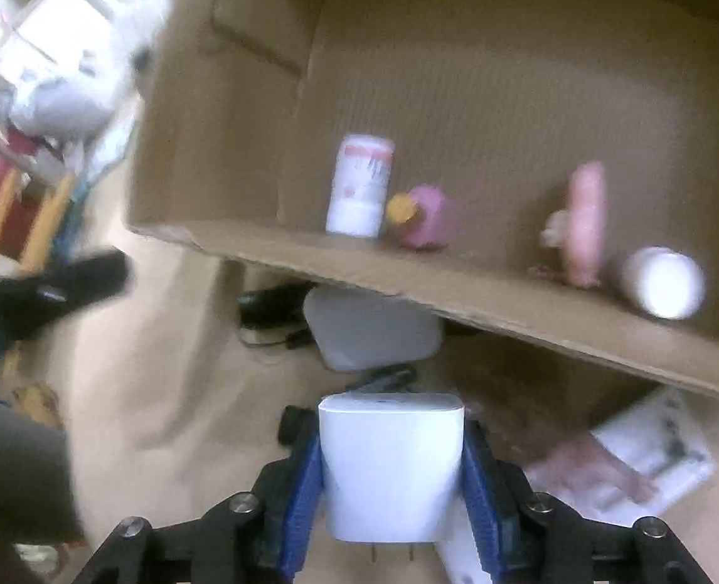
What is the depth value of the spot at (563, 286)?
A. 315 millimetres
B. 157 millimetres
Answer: B. 157 millimetres
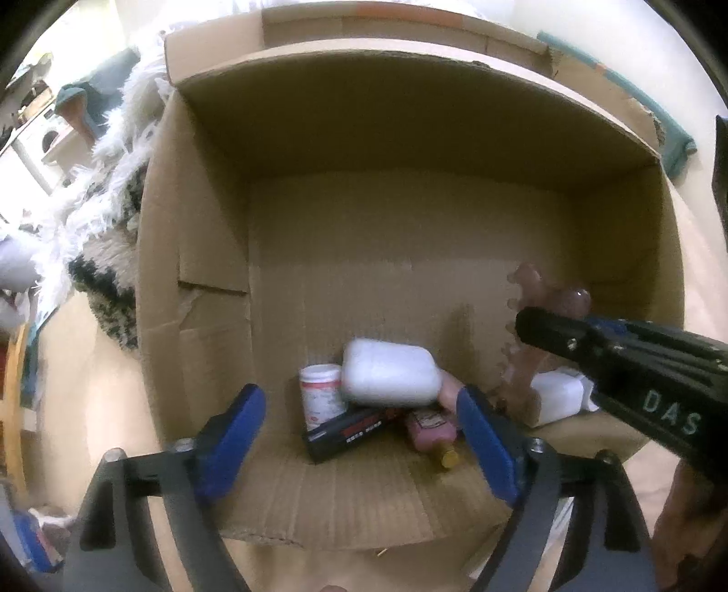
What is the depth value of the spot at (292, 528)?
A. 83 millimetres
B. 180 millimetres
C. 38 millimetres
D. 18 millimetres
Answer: A. 83 millimetres
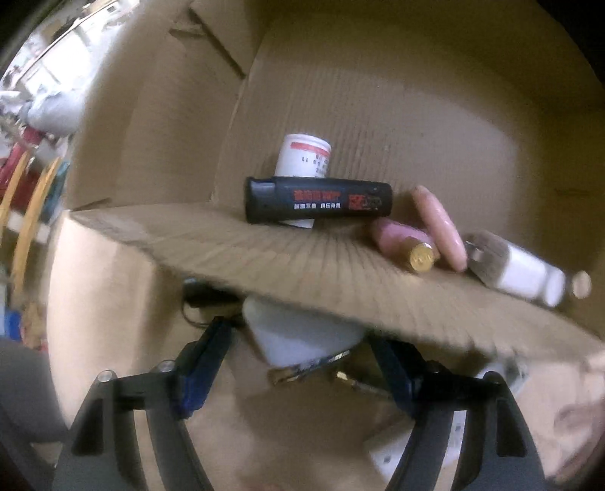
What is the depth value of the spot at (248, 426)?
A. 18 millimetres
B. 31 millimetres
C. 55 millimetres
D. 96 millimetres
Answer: D. 96 millimetres
